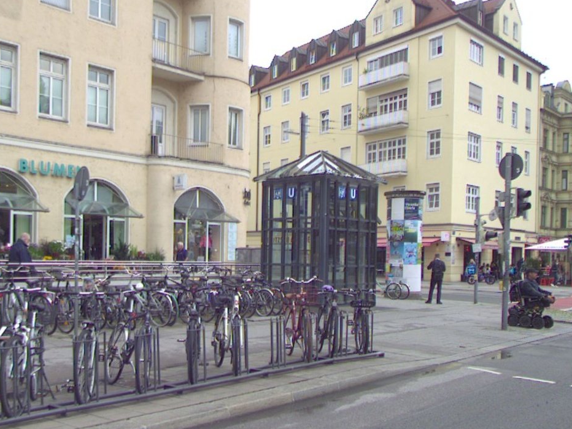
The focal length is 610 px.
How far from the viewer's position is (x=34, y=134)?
67.0ft

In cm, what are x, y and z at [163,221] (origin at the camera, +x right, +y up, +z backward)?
(-492, -24, -2405)

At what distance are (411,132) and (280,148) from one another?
50.8 ft

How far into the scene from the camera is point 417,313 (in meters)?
16.6

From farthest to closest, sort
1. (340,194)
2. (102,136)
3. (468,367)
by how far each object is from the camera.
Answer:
(102,136) > (340,194) > (468,367)

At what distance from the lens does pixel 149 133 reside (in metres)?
24.4

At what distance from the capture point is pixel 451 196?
1763 inches

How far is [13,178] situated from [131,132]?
16.8 ft

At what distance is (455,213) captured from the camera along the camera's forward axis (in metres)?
44.5

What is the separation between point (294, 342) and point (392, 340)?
123 inches

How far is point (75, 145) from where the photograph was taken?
2165 centimetres

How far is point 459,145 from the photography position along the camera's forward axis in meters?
45.1

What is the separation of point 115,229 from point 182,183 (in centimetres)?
322

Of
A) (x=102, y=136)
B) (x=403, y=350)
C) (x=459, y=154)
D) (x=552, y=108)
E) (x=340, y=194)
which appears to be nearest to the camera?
(x=403, y=350)

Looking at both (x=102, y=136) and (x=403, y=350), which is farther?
(x=102, y=136)

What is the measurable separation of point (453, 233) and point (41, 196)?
3103 cm

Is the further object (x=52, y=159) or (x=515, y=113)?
(x=515, y=113)

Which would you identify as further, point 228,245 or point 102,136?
point 228,245

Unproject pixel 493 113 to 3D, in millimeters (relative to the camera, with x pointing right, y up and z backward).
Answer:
(15162, 7142, -49299)

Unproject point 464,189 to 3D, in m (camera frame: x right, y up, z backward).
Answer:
(12.24, 1.58, -45.48)

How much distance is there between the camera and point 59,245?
20.5 m

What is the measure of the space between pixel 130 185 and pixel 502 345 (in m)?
16.0

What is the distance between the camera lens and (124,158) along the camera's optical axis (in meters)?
23.3
